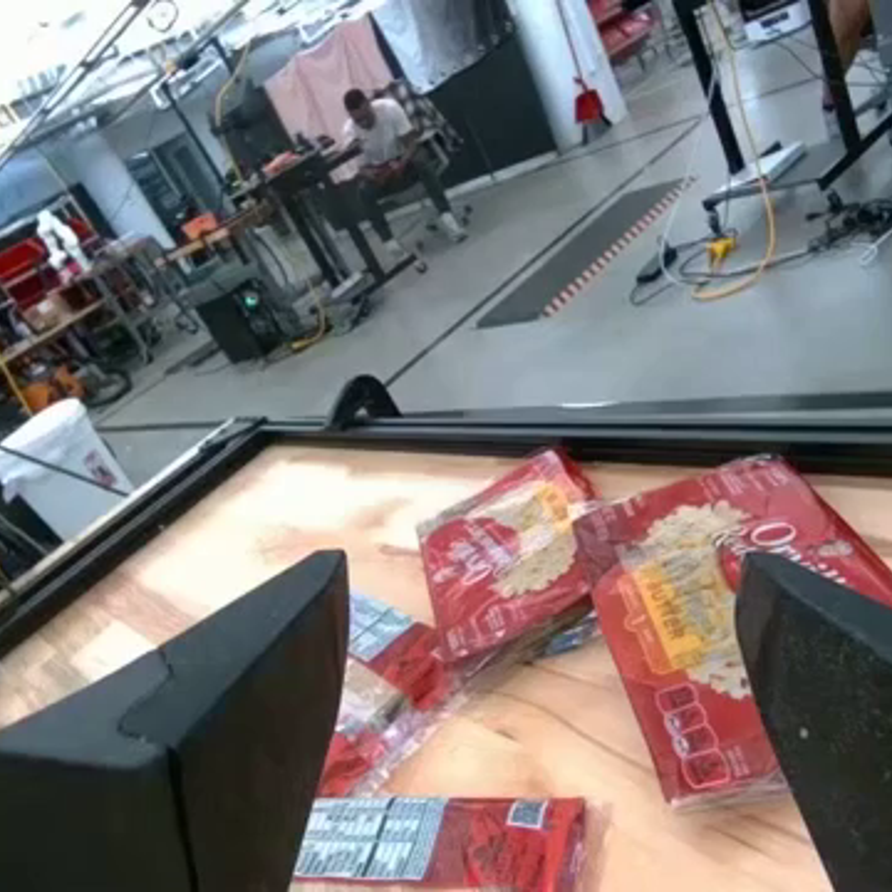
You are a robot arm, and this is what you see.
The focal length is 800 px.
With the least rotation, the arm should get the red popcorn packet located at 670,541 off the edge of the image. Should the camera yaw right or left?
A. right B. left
B. left
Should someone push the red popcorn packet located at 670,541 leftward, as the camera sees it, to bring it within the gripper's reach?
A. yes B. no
A. yes
